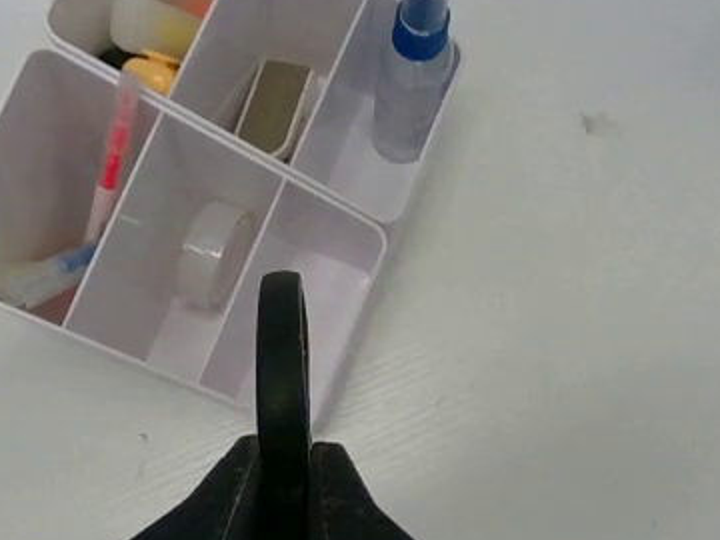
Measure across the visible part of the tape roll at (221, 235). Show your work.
Physical span: about 5.0 cm
Opposite edges: (194, 304), (231, 204)
Apparent span = sqrt((231 - 194)^2 + (304 - 204)^2) = 107 px
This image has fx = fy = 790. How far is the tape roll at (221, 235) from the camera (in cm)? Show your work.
Depth = focal length * physical span / apparent span = 790 * 5.0 / 107 = 36.9 cm
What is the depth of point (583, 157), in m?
0.41
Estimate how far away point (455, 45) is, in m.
0.35
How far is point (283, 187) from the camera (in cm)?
32.0
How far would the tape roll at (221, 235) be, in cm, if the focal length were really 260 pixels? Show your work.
Depth = focal length * physical span / apparent span = 260 * 5.0 / 107 = 12.1 cm
